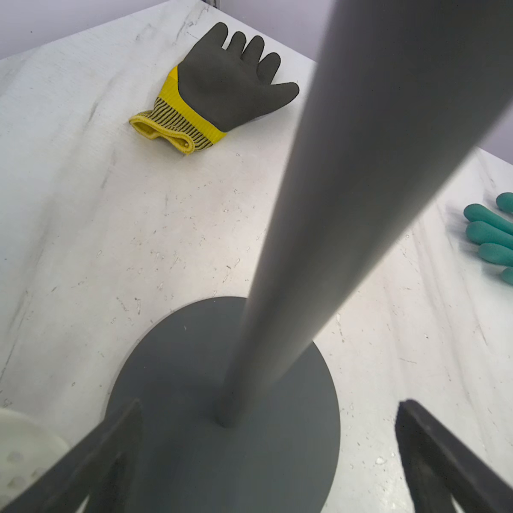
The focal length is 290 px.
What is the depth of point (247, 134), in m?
0.32
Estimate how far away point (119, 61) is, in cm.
33.7
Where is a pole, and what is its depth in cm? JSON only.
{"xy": [424, 68], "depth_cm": 3.2}
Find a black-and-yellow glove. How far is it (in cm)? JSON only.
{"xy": [219, 89], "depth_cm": 30.8}
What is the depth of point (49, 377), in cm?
16.8
